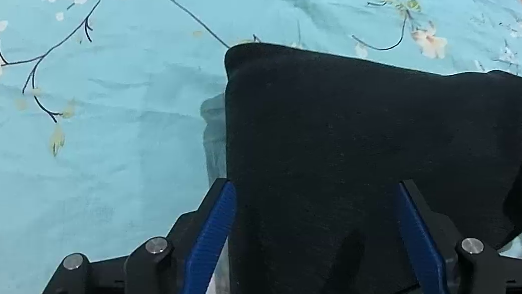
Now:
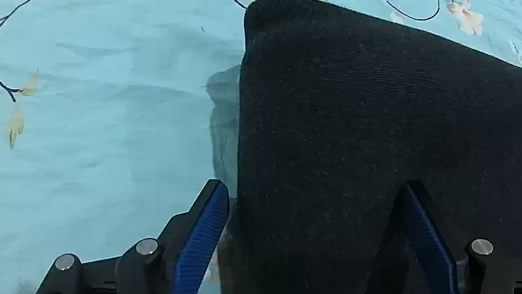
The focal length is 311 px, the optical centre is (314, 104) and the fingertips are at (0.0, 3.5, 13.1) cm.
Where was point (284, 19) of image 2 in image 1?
[249, 60]
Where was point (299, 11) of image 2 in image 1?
[258, 54]
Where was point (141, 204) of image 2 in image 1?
[156, 200]
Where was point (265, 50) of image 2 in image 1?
[239, 83]
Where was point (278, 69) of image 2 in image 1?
[252, 97]
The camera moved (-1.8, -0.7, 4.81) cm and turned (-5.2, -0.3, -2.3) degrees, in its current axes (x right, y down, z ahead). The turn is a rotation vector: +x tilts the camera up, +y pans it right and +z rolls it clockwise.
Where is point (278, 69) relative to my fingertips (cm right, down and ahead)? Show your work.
Match in image 1: (252, 97)
Lens distortion: small
With the camera's turn undone = (252, 97) rotated by (5.2, 0.3, 2.3) degrees = (254, 66)
Parallax in x = 254 - 278 = -24 px
Pixels from centre = 254 - 314 = -60 px
Depth = (focal length * move right - pixels from centre * move ahead) / parallax = (311 * (-1.8) - (-60) * 4.81) / (-24) = (-559.8 - (-288.6)) / (-24) = -271.2 / (-24) = 11.3 cm
Right of the camera = (x - centre x) * depth / focal length = (278 - 314) * 11.3 / 311 = -1.3 cm
Down from the camera = (y - centre y) * depth / focal length = (69 - 104) * 11.3 / 311 = -1.3 cm
Offset = (right, down, depth) - fingertips = (-1.3, -1.3, 11.3) - (0.0, 3.5, 13.1) = (-1.3, -4.8, -1.8) cm
Between the fingers? no
